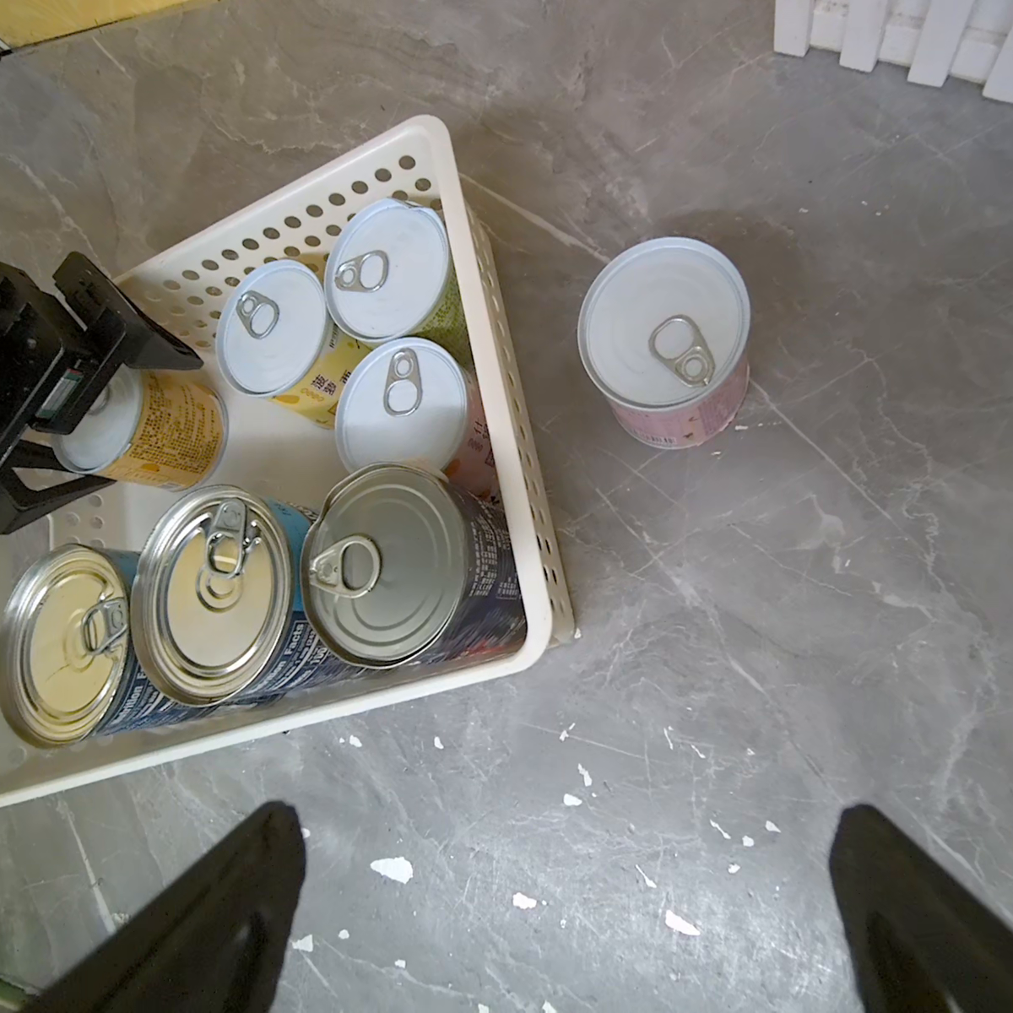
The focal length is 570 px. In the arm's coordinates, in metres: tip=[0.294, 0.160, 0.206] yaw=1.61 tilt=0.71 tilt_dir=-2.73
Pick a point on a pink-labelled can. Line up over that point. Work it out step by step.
Pink-labelled can: pixel (666, 311)
Going straight down, the gripper lands at: (673, 698)
Error right in the picture ≈ 0.008 m
Error up in the picture ≈ 0.161 m
Picture right, in the arm's axes = (cos(yaw), sin(yaw)) = (cos(1.61), sin(1.61)) = (-0.039, 0.999)
Picture up, in the arm's axes = (-sin(yaw), cos(yaw)) = (-0.999, -0.039)
Move = error right × picture right + error up × picture up = 0.008 × (-0.039, 0.999) + 0.161 × (-0.999, -0.039) = (-0.161, 0.002) m
New position = tip + move = (0.294, 0.160) + (-0.161, 0.002) = (0.133, 0.162) m
Length of the move = √((-0.161)² + 0.002²) = 0.161 m
Lined up already (within 0.02 m)? 0.161 ≥ 0.02, so no
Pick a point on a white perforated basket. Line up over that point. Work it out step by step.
White perforated basket: pixel (283, 462)
Going straight down, the gripper lands at: (673, 698)
Error right in the picture ≈ -0.251 m
Error up in the picture ≈ 0.131 m
Picture right, in the arm's axes = (cos(yaw), sin(yaw)) = (cos(1.61), sin(1.61)) = (-0.039, 0.999)
Picture up, in the arm's axes = (-sin(yaw), cos(yaw)) = (-0.999, -0.039)
Move = error right × picture right + error up × picture up = -0.251 × (-0.039, 0.999) + 0.131 × (-0.999, -0.039) = (-0.121, -0.256) m
New position = tip + move = (0.294, 0.160) + (-0.121, -0.256) = (0.173, -0.096) m
Length of the move = √((-0.121)² + (-0.256)²) = 0.283 m
Lined up already (within 0.02 m)? 0.283 ≥ 0.02, so no
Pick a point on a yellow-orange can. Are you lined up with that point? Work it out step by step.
Yellow-orange can: pixel (148, 437)
Going straight down, the gripper lands at: (673, 698)
Error right in the picture ≈ -0.302 m
Error up in the picture ≈ 0.135 m
Picture right, in the arm's axes = (cos(yaw), sin(yaw)) = (cos(1.61), sin(1.61)) = (-0.039, 0.999)
Picture up, in the arm's axes = (-sin(yaw), cos(yaw)) = (-0.999, -0.039)
Move = error right × picture right + error up × picture up = -0.302 × (-0.039, 0.999) + 0.135 × (-0.999, -0.039) = (-0.123, -0.307) m
New position = tip + move = (0.294, 0.160) + (-0.123, -0.307) = (0.171, -0.147) m
Length of the move = √((-0.123)² + (-0.307)²) = 0.331 m
Lined up (within 0.02 m)? 0.331 ≥ 0.02, so no
